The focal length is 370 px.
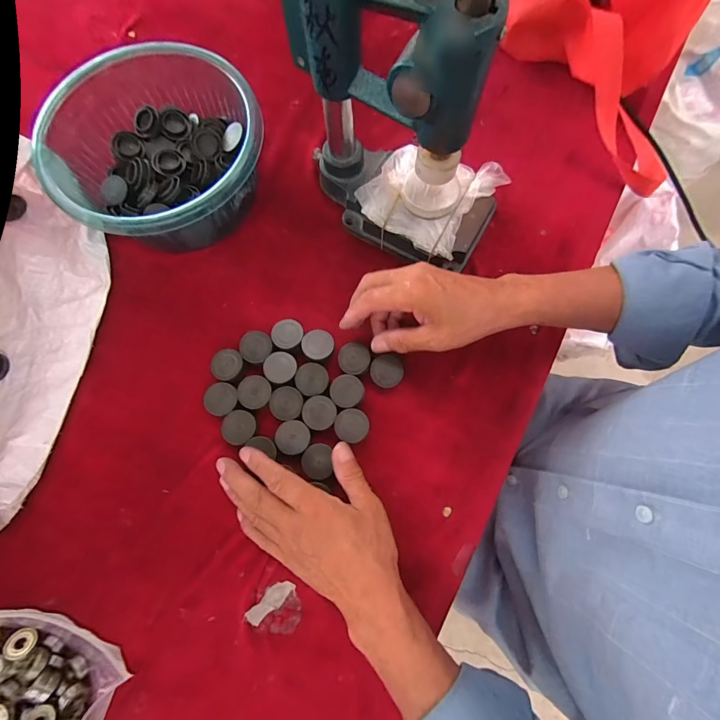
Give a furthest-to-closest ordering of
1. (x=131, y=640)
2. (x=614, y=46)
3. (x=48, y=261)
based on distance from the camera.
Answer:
1. (x=48, y=261)
2. (x=614, y=46)
3. (x=131, y=640)

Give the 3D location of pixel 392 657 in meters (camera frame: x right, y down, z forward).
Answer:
(0.024, 0.223, 0.273)

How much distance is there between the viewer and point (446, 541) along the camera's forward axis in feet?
1.104

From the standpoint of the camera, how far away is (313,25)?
0.260 meters

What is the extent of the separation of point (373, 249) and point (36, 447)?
391 mm

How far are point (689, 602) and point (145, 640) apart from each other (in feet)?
1.325

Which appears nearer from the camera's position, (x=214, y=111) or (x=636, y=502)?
(x=636, y=502)

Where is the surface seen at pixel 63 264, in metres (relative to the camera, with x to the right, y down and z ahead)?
(-0.331, -0.107, 0.408)

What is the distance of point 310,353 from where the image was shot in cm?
36.7

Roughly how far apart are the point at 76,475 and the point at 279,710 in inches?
11.19

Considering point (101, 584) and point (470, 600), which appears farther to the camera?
point (470, 600)

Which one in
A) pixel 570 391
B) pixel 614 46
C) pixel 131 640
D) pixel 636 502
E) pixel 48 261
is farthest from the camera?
pixel 570 391

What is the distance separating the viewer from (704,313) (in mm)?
297

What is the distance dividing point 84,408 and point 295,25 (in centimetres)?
39.9

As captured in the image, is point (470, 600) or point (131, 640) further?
point (470, 600)

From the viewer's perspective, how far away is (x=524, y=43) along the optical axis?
45.3 cm

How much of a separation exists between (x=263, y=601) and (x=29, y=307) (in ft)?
1.278

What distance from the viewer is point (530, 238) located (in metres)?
0.415

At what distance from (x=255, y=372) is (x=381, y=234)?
0.198m

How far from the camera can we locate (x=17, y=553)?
0.339 m

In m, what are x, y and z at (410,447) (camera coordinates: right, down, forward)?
(0.050, 0.086, 0.356)

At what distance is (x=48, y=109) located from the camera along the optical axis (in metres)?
0.357

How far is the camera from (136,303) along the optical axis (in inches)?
15.58
